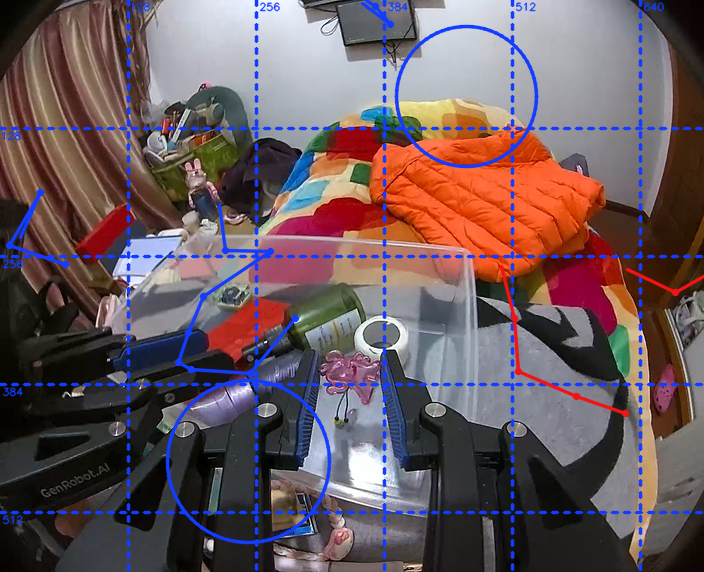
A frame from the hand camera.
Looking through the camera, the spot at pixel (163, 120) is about 52 inches away.
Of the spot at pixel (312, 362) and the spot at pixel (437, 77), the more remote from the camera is the spot at pixel (437, 77).
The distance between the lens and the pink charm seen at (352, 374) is 5 inches.
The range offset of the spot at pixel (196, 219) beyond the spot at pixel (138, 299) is 30 inches.
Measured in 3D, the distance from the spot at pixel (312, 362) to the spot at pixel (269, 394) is 3 inches.
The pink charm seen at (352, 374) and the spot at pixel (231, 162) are 71 inches apart.
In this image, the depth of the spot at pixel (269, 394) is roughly 7 inches.
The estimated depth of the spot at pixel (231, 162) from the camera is 59 inches.
